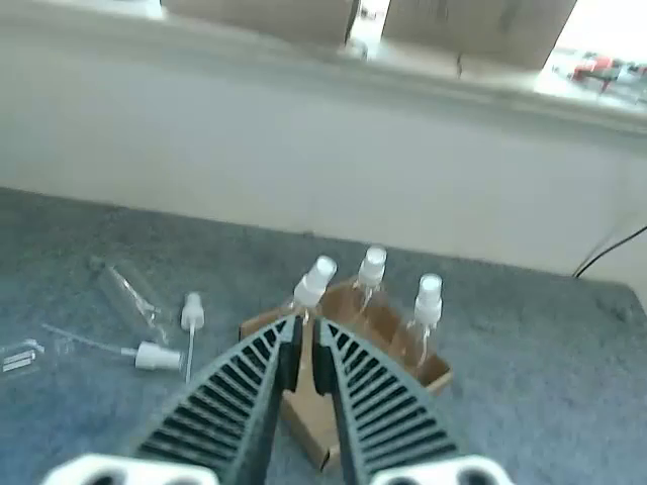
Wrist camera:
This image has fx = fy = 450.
What distance separates the point at (512,46) from the camera?
Options: 73.9 cm | 173.1 cm | 48.3 cm | 113.1 cm
-> 48.3 cm
What's the depth to the point at (118,280)?
Options: 50.9 cm | 269.2 cm | 88.7 cm | 154.5 cm
-> 50.9 cm
Estimate the depth separation of the point at (558,252) relative to the point at (206,139).
Options: 17.8 cm | 9.3 cm | 4.8 cm
-> 9.3 cm
